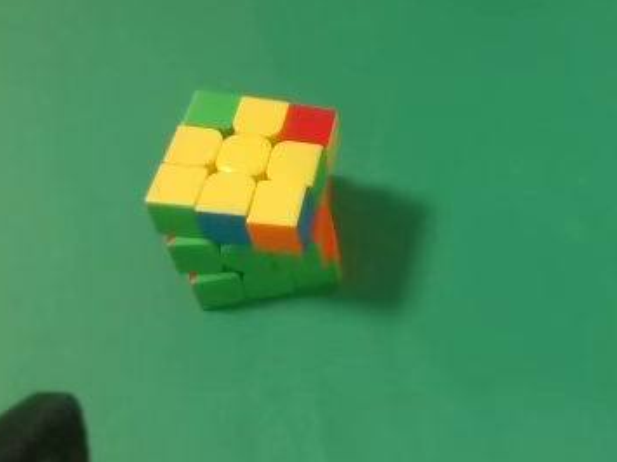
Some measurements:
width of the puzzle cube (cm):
6.4
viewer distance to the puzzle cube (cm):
37.5
